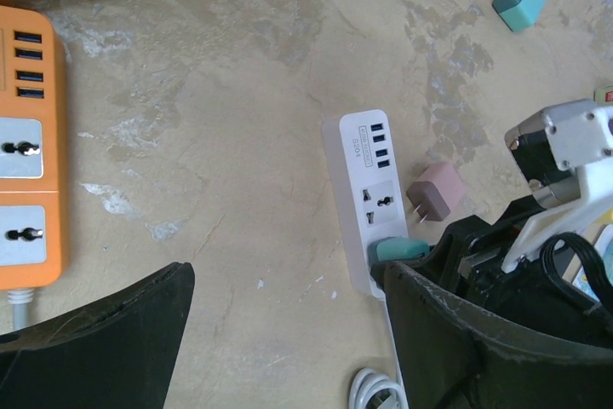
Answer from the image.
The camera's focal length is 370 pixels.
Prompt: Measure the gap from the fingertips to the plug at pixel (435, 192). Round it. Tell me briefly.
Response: I estimate 24 cm.

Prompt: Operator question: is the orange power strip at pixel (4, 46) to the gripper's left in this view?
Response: yes

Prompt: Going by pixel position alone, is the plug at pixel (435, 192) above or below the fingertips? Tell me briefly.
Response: The plug at pixel (435, 192) appears above the fingertips in the picture.

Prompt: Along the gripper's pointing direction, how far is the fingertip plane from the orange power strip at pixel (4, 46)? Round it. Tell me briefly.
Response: About 12 cm.

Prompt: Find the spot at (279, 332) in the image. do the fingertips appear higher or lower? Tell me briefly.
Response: The fingertips are higher in the image.

